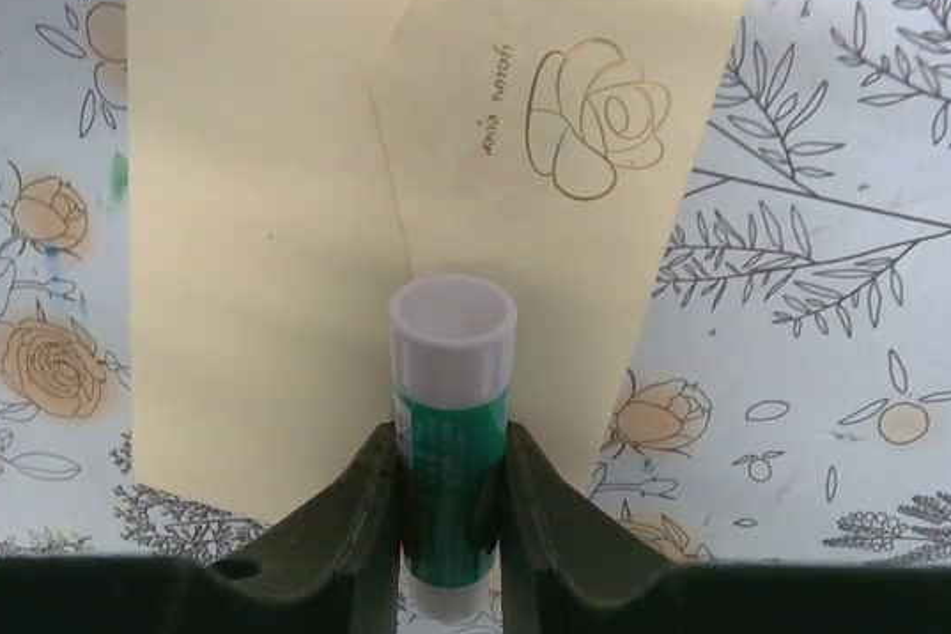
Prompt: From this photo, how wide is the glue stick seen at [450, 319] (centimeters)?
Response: 1.7 centimeters

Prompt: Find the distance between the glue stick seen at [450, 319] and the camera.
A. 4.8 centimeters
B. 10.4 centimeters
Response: B. 10.4 centimeters

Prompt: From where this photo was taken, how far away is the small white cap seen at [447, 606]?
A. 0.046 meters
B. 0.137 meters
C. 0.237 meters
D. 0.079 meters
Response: B. 0.137 meters

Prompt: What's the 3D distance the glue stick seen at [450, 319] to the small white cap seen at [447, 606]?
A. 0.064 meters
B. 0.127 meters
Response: A. 0.064 meters

